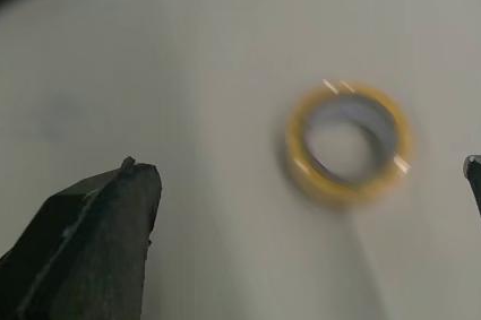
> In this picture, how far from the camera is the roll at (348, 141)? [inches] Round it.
6
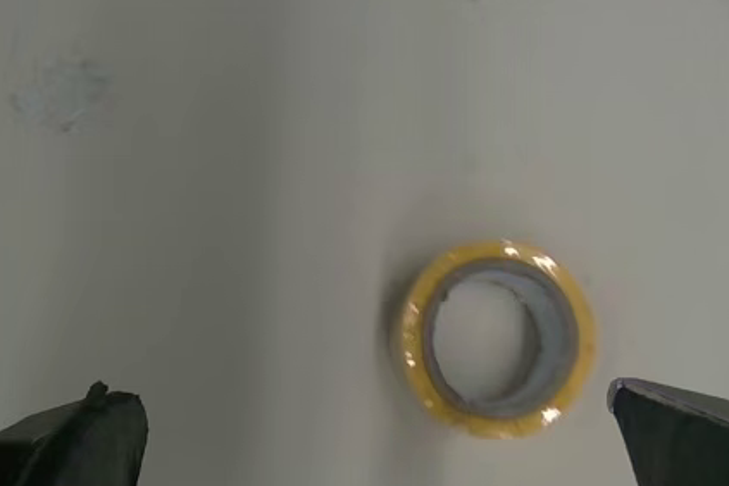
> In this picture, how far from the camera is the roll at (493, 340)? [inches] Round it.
6
